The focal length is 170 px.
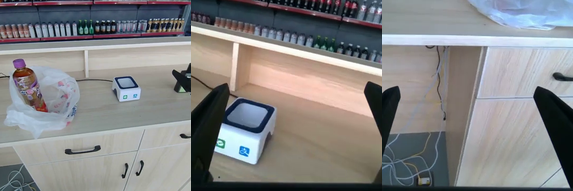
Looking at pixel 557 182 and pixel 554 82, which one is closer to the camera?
pixel 554 82

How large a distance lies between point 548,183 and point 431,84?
0.775 meters

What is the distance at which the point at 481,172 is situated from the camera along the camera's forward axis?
69.6 centimetres

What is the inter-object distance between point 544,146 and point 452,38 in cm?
53.9

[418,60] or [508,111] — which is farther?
[418,60]

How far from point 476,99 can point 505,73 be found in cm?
9.2

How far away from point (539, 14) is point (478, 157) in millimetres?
482

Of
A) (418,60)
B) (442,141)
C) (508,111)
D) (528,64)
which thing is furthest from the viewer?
(442,141)

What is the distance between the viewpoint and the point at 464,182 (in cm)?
73.5

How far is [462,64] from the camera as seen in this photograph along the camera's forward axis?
0.501 meters

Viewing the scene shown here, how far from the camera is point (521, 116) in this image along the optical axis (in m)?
0.495

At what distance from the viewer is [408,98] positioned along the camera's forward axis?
3.051 feet

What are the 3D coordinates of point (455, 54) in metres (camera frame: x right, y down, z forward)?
(-0.078, -0.145, 0.608)

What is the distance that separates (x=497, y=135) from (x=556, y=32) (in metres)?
0.325

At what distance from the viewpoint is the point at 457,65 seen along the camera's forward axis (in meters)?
0.605

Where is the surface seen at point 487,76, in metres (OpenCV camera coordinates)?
(0.020, -0.039, 0.366)

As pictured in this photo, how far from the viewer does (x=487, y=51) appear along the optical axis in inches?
12.77

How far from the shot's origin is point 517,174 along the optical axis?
78.0cm

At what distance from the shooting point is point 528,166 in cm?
74.4

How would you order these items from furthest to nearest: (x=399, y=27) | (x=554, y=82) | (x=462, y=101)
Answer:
(x=462, y=101)
(x=554, y=82)
(x=399, y=27)

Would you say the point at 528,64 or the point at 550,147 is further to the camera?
the point at 550,147

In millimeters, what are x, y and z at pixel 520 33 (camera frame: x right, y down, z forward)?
(77, -113, 328)

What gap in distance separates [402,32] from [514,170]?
69.5 cm
